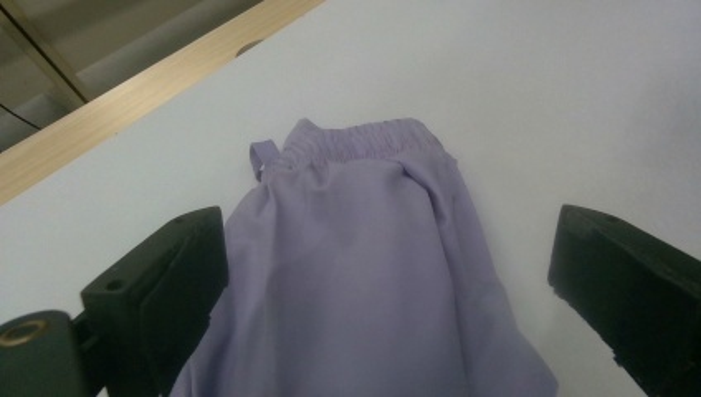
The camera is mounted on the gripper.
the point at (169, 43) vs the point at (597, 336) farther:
the point at (169, 43)
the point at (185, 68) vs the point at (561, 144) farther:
the point at (185, 68)
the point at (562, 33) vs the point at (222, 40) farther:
the point at (222, 40)
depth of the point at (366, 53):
0.299 meters
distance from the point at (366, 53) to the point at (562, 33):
0.159 meters
